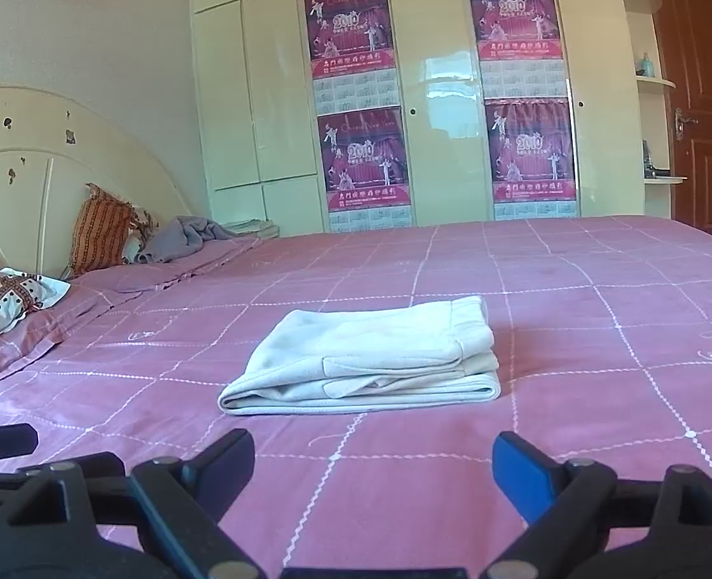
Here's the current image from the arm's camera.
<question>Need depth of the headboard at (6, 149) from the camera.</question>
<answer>About 1.10 metres.</answer>
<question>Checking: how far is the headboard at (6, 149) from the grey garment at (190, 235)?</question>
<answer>About 0.74 metres, straight-line.</answer>
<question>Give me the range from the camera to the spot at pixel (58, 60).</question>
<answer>It's roughly 1.29 metres from the lens.</answer>
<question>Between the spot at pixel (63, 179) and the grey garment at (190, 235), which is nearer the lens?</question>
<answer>The spot at pixel (63, 179), I think.</answer>
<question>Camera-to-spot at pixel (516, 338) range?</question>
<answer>It's roughly 0.59 metres from the lens.</answer>
